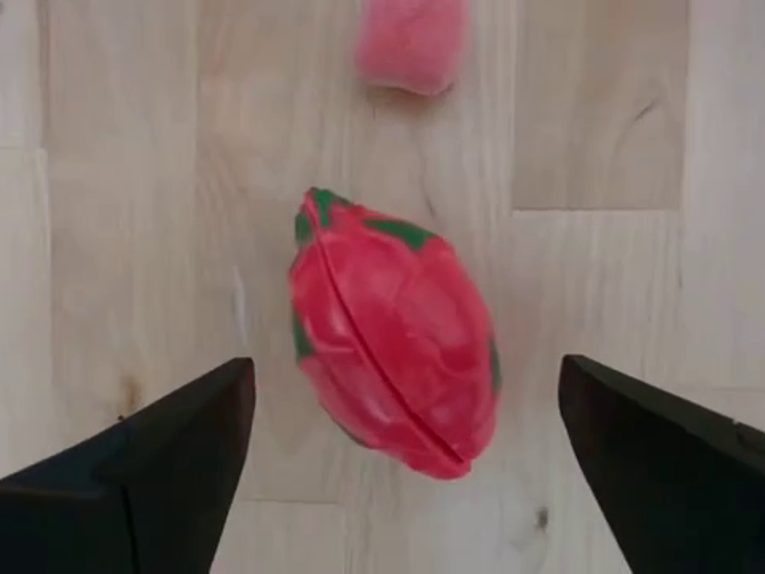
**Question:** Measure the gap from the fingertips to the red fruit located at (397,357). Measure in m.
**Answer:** 0.005 meters.

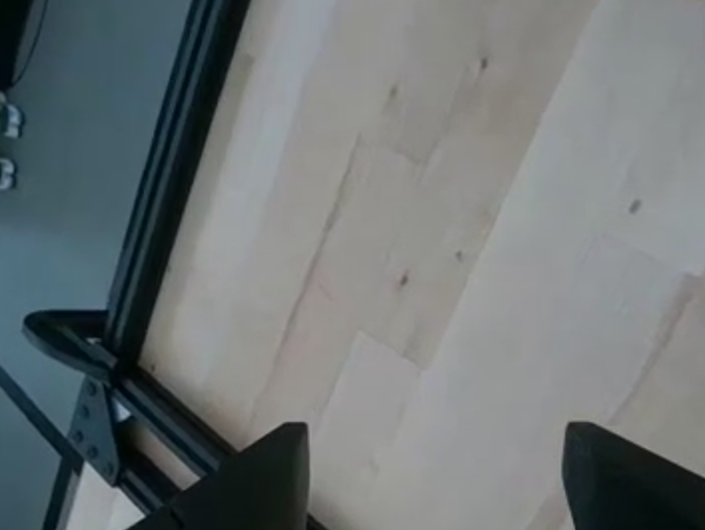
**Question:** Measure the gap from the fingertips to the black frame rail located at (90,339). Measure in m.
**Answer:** 0.413 meters.

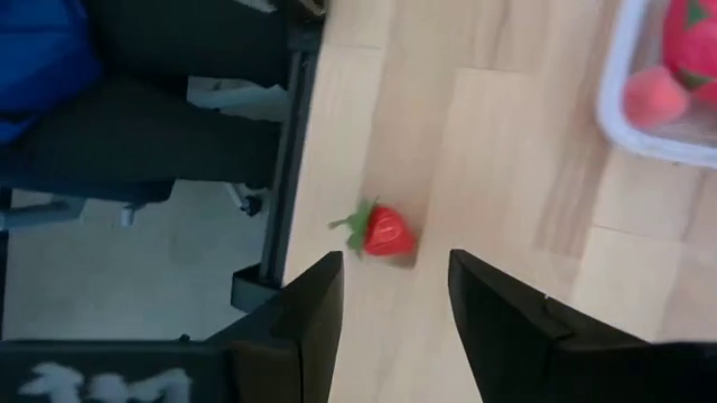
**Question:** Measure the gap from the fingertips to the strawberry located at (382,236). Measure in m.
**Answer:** 0.103 meters.

